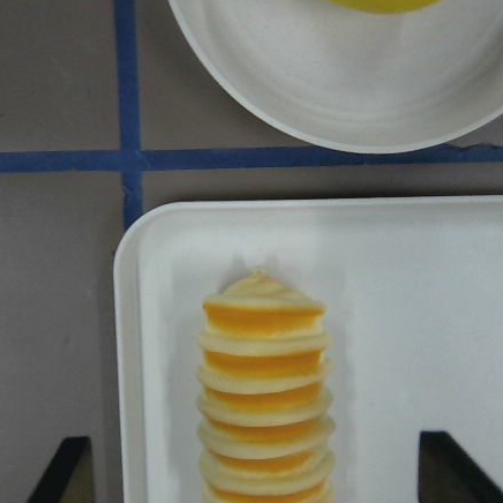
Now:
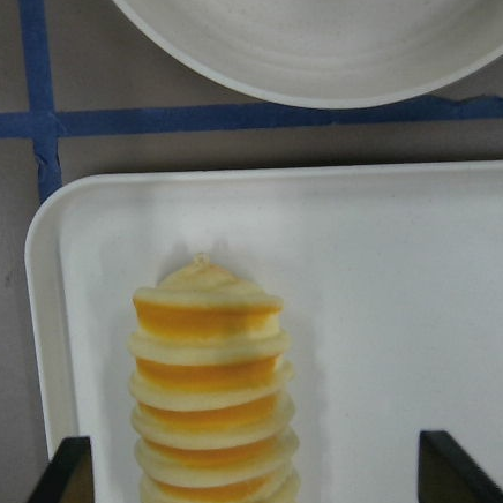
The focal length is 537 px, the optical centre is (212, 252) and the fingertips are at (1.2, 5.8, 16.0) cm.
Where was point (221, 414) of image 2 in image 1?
[278, 396]
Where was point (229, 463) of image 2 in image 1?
[282, 438]
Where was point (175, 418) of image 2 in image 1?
[241, 399]
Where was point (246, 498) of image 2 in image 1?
[295, 469]
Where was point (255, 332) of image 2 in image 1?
[306, 330]
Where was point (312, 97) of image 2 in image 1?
[349, 143]
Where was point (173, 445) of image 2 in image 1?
[237, 423]
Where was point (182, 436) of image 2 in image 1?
[245, 416]
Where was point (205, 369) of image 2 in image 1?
[267, 359]
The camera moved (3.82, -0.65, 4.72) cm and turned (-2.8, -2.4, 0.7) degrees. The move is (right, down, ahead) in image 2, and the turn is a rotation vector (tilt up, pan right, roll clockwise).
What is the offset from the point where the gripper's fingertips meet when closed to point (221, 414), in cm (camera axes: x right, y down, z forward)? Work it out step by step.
Same point in image 1: (278, 396)
Lens distortion: small
With the camera's turn undone = (278, 396) rotated by (2.8, 2.4, -0.7) degrees = (302, 368)
Disparity in x = 302 - 221 = 81 px
Pixels from centre = 302 - 212 = 90 px
Depth = (focal length * move right - pixels from centre * move ahead) / disparity = (537 * 3.82 - 90 * 4.72) / 81 = (2051.34 - 424.8) / 81 = 1626.54 / 81 = 20.1 cm
Right of the camera = (x - centre x) * depth / focal length = (221 - 212) * 20.1 / 537 = 0.3 cm
Down from the camera = (y - centre y) * depth / focal length = (414 - 252) * 20.1 / 537 = 6.1 cm
From the fingertips = (right, down, depth) - fingertips = (0.3, 6.1, 20.1) - (1.2, 5.8, 16.0) = (-0.9, 0.3, 4.1) cm
Would the fingertips close on that exact spot? no
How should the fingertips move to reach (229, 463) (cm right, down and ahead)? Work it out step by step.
Same point in image 1: (282, 438)
Lens distortion: small
With the camera's turn undone = (282, 438) rotated by (2.8, 2.4, -0.7) degrees = (306, 409)
Disparity in x = 306 - 229 = 77 px
Pixels from centre = 306 - 212 = 94 px
Depth = (focal length * move right - pixels from centre * move ahead) / disparity = (537 * 3.82 - 94 * 4.72) / 77 = (2051.34 - 443.68) / 77 = 1607.66 / 77 = 20.9 cm
Right of the camera = (x - centre x) * depth / focal length = (229 - 212) * 20.9 / 537 = 0.7 cm
Down from the camera = (y - centre y) * depth / focal length = (463 - 252) * 20.9 / 537 = 8.2 cm
From the fingertips = (right, down, depth) - fingertips = (0.7, 8.2, 20.9) - (1.2, 5.8, 16.0) = (-0.5, 2.4, 4.9) cm
Would the fingertips close on that exact spot? no
